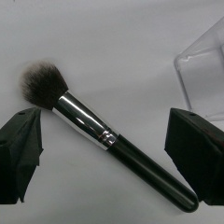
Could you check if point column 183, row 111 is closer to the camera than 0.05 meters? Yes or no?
No
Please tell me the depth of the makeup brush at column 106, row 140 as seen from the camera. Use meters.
0.149 meters
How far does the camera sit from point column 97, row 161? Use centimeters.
16.1 centimeters
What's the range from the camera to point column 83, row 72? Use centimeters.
16.8 centimeters
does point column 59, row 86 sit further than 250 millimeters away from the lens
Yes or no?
No
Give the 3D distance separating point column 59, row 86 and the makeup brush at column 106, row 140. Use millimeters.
52 millimeters
